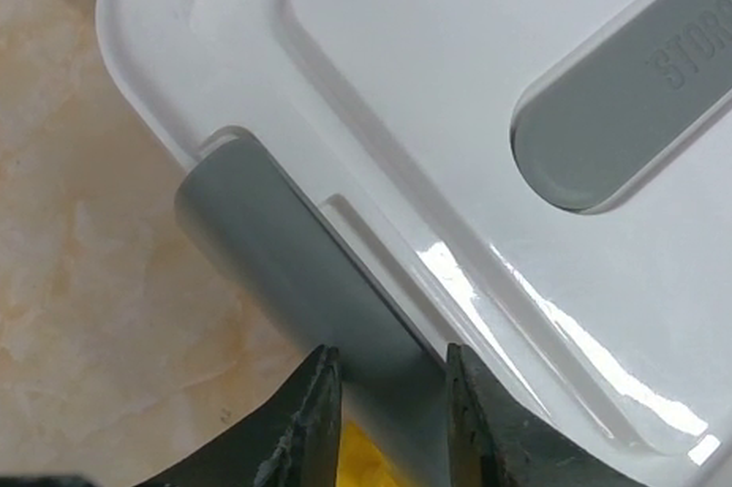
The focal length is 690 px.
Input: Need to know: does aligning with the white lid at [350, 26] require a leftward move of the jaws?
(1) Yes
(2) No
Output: 1
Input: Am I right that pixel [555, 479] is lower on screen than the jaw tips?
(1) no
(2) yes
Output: 2
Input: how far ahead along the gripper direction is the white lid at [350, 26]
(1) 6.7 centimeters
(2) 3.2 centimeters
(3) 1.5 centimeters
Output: 1
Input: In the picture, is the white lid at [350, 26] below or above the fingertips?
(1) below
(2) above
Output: 2
